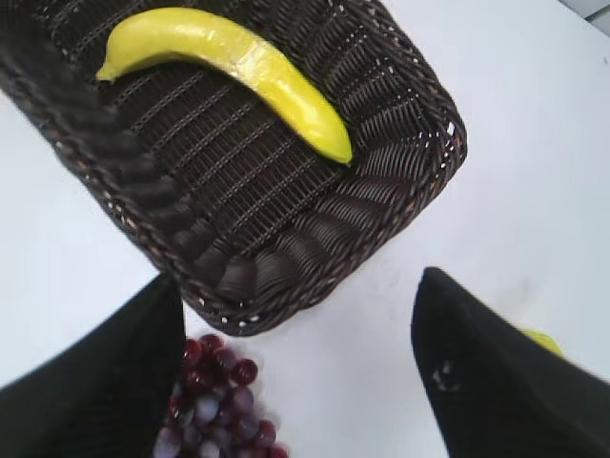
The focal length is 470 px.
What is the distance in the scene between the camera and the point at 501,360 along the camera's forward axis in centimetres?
7.9

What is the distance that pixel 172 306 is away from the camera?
0.355ft

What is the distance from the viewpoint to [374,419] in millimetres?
355

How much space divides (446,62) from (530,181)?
0.112 metres

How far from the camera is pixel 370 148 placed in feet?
1.057

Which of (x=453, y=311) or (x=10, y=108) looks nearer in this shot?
(x=453, y=311)

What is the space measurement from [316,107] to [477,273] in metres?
0.177

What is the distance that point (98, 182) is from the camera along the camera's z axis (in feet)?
0.801

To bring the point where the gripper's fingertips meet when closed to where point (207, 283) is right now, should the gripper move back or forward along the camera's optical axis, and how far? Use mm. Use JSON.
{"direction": "forward", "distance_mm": 134}

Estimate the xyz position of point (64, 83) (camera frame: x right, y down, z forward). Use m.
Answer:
(-0.147, -0.077, 0.285)

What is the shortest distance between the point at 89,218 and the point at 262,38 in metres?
0.180

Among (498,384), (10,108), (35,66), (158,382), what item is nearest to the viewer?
(498,384)

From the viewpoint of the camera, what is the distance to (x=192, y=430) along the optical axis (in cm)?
29.4

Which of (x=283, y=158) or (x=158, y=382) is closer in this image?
(x=158, y=382)

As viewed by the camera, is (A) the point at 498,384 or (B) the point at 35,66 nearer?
(A) the point at 498,384

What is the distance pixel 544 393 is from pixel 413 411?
0.318m

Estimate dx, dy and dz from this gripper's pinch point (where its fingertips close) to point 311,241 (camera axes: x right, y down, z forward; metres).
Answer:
(0.004, -0.006, 0.173)

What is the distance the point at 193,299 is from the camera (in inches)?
9.81

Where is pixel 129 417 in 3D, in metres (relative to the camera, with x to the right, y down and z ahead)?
(-0.032, 0.037, 0.085)

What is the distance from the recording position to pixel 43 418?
0.206 ft

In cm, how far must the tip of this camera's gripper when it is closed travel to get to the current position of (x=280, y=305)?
13.3

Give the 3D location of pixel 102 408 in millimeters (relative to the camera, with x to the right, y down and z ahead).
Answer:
(-32, 31, 73)

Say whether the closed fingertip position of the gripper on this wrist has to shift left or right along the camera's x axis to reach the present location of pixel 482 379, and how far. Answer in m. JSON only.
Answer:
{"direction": "right", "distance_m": 0.033}

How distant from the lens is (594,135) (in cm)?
36.7

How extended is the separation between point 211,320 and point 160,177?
115 millimetres

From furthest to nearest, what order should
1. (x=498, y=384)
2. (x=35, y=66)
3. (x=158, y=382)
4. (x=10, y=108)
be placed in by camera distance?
(x=10, y=108) > (x=35, y=66) > (x=158, y=382) > (x=498, y=384)

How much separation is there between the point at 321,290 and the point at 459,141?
0.114 metres
